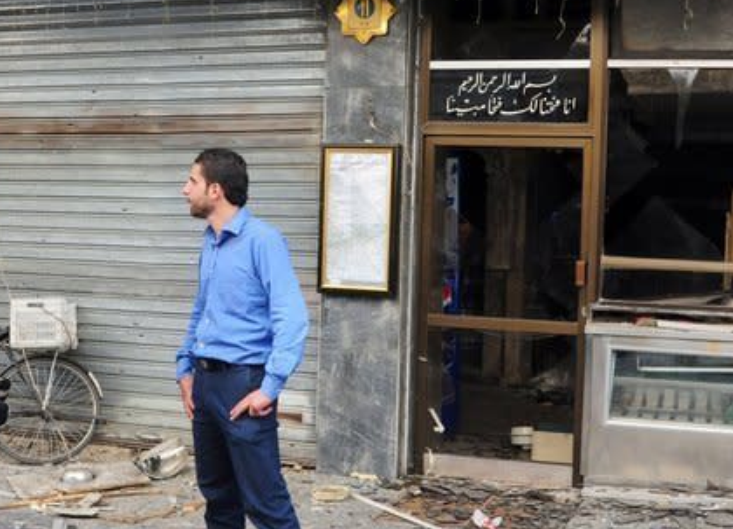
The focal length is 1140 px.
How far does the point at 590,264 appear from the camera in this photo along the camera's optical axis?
7490mm

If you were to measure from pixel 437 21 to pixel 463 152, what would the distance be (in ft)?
3.00

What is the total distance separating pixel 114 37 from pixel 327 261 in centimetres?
253

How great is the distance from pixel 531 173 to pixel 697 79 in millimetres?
1216

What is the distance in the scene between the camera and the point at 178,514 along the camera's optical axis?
7018 mm

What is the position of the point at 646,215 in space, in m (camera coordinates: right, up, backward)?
(1.83, 0.32, -7.54)

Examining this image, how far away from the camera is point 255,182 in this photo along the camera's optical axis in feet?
27.0

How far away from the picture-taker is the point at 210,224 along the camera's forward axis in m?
4.89

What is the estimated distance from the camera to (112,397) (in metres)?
8.72

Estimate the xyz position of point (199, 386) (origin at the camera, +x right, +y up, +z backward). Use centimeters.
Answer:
(-71, -52, -481)

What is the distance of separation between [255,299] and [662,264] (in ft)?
12.0

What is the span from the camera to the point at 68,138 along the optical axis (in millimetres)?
8786

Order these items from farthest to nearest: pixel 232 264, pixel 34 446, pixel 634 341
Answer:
pixel 34 446 → pixel 634 341 → pixel 232 264

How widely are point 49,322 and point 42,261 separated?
727 millimetres

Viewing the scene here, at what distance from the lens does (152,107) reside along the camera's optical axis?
336 inches

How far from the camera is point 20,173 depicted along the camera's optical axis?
353 inches

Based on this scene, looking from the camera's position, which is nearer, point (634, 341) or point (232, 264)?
point (232, 264)

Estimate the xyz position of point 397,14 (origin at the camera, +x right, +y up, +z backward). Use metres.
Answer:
(0.20, 1.69, -7.64)

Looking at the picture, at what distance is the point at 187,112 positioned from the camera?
8.43 meters

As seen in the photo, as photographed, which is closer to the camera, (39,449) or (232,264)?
(232,264)

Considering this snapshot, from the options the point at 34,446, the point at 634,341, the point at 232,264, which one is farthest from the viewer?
the point at 34,446

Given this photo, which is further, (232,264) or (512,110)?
(512,110)

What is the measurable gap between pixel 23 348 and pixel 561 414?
3.93 meters
